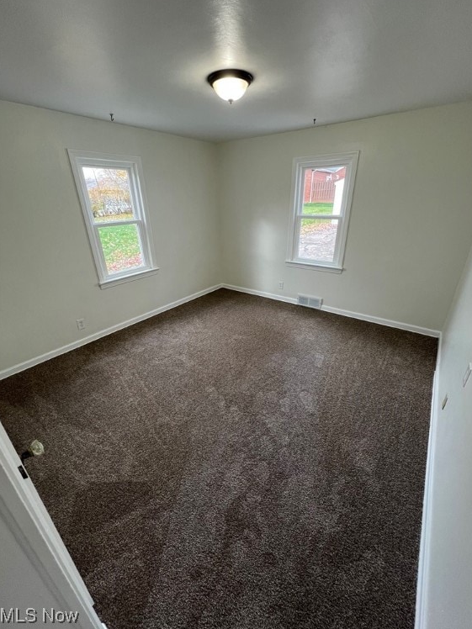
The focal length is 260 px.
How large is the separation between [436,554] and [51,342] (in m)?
3.49

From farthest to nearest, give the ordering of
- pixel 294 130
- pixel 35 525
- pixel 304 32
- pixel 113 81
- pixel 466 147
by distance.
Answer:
pixel 294 130 > pixel 466 147 > pixel 113 81 > pixel 304 32 > pixel 35 525

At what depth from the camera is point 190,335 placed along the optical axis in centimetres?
329

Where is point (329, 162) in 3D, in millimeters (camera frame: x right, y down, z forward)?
(1160, -1885, 3147)

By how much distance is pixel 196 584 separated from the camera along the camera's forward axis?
1.20 m

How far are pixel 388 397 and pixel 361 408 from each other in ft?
1.01

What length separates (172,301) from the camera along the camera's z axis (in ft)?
13.5

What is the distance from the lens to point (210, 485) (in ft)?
5.24

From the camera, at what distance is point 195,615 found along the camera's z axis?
1111mm

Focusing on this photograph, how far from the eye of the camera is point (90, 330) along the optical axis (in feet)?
10.4

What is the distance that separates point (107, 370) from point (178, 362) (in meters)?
0.73

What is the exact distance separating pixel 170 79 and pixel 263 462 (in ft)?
8.93

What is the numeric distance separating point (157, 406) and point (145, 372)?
54 cm

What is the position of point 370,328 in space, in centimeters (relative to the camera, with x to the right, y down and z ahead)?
(176, 18, 334)

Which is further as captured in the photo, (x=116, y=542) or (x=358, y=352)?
(x=358, y=352)

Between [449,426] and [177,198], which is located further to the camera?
[177,198]

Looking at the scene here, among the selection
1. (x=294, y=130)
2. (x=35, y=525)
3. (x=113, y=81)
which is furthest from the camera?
(x=294, y=130)

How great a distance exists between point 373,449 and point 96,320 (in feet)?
10.4

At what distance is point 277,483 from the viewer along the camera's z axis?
1.61 metres

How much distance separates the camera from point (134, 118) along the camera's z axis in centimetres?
268

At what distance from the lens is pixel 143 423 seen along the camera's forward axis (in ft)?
6.73

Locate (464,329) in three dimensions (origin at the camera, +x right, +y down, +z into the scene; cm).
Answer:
(157, 10, 176)
